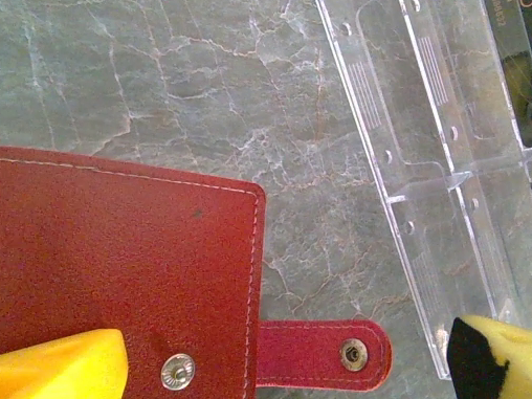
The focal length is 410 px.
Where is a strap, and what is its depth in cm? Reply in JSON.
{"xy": [317, 353], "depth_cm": 11.7}
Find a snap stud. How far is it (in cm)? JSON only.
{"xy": [175, 372], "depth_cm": 10.3}
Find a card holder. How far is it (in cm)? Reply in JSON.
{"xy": [108, 259], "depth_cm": 9.7}
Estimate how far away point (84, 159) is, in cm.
9.8
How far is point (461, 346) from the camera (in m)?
0.087
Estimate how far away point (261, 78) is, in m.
0.157
